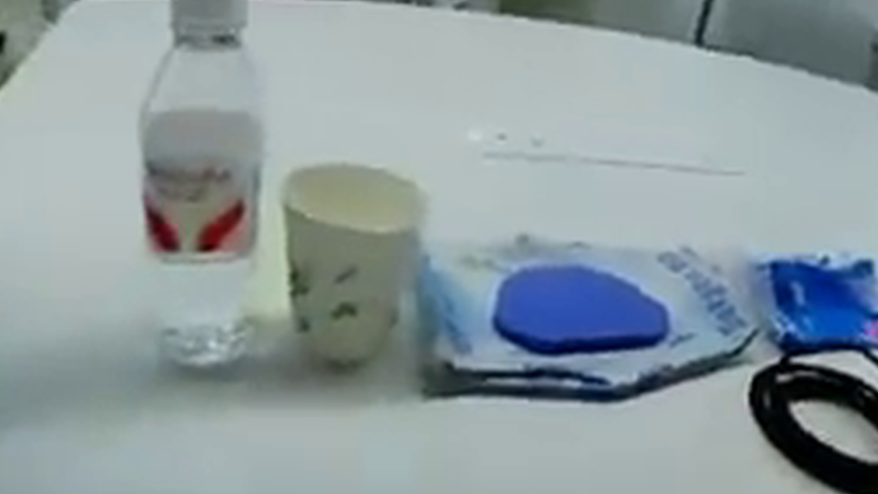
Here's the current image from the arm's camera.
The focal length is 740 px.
Q: To stretch a string straight from the camera to one object, which needs the shorter string, the small blue packet at <827, 299> or the paper cup?
a: the small blue packet
b: the paper cup
A: b: the paper cup
Q: After exchanging the positions of the small blue packet at <827, 299> and the paper cup, would the camera see the paper cup as the nearer of the two?
a: no
b: yes
A: a: no
Q: Which way, left or right in the image, would the blue disc be shoved if the paper cup were pushed straight into it?
a: left
b: right
A: b: right
Q: Looking at the front of a transparency of this image, is the blue disc on the left or right of the small blue packet at <827, 299>?
a: right
b: left
A: b: left
Q: Which side of the paper cup is the midpoint between the paper cup and the small blue packet at <827, 299>, left or right?
a: left
b: right
A: b: right
